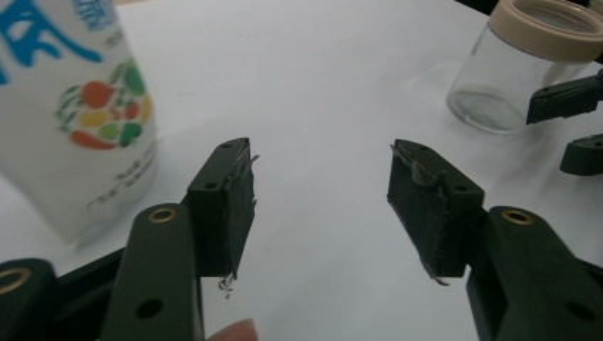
Relative to the carton @ column 73, row 120, how far back does the spot at column 543, row 57 sit? Give it in inches.

approximately 3.1 inches

What's the as-the-crow-flies distance from the carton @ column 73, row 120 to the jar @ column 528, row 64? Give it in inches.

approximately 11.5 inches

Depth check: which is nearer the camera, the spot at column 218, row 304 or the jar @ column 528, row 64?

the spot at column 218, row 304

